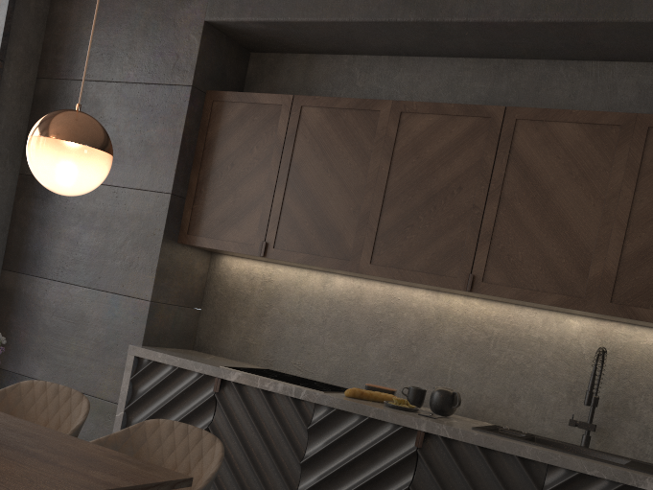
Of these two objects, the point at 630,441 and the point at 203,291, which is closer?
the point at 630,441

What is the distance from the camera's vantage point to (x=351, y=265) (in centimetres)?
426

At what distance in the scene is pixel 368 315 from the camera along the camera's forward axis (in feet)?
14.9

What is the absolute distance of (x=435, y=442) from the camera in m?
3.70

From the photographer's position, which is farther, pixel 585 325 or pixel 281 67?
pixel 281 67

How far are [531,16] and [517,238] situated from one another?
96 centimetres

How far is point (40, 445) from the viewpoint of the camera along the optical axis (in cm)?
246

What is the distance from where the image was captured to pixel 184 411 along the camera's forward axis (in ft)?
14.1

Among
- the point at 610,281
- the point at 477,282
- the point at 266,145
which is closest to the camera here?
the point at 610,281

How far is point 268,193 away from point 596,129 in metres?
1.65

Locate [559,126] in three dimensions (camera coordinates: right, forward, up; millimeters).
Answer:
(1028, 3925, 518)

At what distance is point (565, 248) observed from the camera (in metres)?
3.82

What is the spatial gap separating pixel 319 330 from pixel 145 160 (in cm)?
136

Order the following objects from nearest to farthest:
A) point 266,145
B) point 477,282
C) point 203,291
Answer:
1. point 477,282
2. point 266,145
3. point 203,291

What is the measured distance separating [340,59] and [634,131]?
1.73 meters

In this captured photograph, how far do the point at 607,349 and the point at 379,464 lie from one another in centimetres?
119

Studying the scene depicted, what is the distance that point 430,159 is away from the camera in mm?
4171

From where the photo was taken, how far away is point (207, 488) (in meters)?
2.70

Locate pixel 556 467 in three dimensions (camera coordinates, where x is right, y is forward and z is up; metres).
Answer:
(0.94, 3.47, -0.91)

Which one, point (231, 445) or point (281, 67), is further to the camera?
point (281, 67)

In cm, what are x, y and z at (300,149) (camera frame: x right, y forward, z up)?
(-14, 450, 49)

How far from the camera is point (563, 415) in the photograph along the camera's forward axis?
4.04 meters

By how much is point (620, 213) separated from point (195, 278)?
238 centimetres
